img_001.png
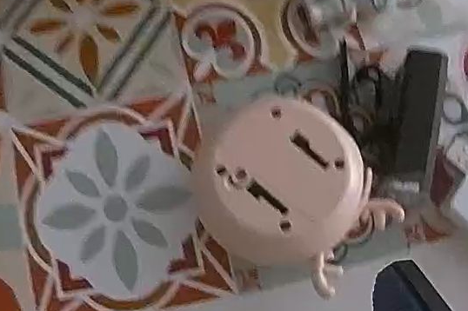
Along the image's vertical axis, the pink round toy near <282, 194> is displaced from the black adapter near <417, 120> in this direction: down.
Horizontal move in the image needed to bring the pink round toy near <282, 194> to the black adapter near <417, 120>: right.
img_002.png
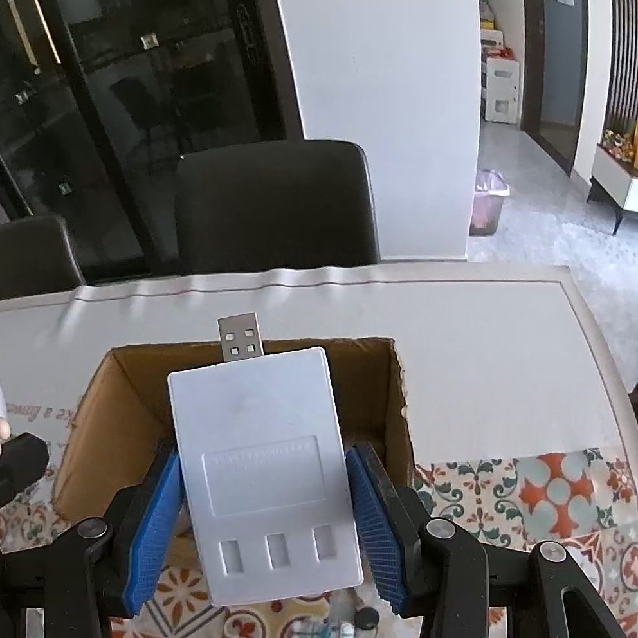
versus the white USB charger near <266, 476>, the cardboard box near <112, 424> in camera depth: farther
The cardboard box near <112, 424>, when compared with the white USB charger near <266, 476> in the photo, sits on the left.
